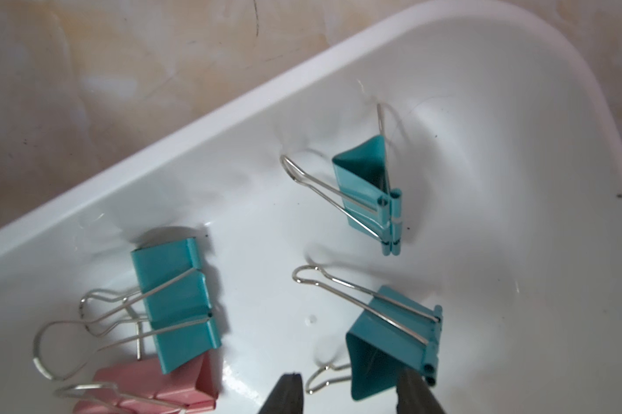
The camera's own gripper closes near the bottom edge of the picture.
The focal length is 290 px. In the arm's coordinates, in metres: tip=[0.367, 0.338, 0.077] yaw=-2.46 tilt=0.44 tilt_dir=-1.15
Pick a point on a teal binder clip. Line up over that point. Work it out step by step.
Teal binder clip: at (394, 332)
Where the gripper would land: (333, 327)
Gap right in the picture ≈ 0.021 m
Gap up in the picture ≈ 0.011 m
Picture right, in the arm's axes = (cos(yaw), sin(yaw)) = (cos(-2.46), sin(-2.46)) = (-0.777, -0.630)
Picture up, in the arm's axes = (-sin(yaw), cos(yaw)) = (0.630, -0.777)
Move = gap right × picture right + gap up × picture up = 0.021 × (-0.777, -0.630) + 0.011 × (0.630, -0.777) = (-0.009, -0.022) m
Target = tip + move = (0.367, 0.338) + (-0.009, -0.022) = (0.358, 0.316) m
Distance to move = √((-0.009)² + (-0.022)²) = 0.024 m
Already lined up (within 0.02 m)? 0.024 ≥ 0.02, so no
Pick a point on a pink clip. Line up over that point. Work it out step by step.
Pink clip: at (131, 387)
Where the gripper would land: (333, 327)
Gap right in the picture ≈ -0.093 m
Gap up in the picture ≈ -0.018 m
Picture right, in the arm's axes = (cos(yaw), sin(yaw)) = (cos(-2.46), sin(-2.46)) = (-0.777, -0.630)
Picture up, in the arm's axes = (-sin(yaw), cos(yaw)) = (0.630, -0.777)
Move = gap right × picture right + gap up × picture up = -0.093 × (-0.777, -0.630) + (-0.018) × (0.630, -0.777) = (0.061, 0.073) m
Target = tip + move = (0.367, 0.338) + (0.061, 0.073) = (0.428, 0.411) m
Distance to move = √(0.061² + 0.073²) = 0.095 m
Already lined up (within 0.02 m)? 0.095 ≥ 0.02, so no
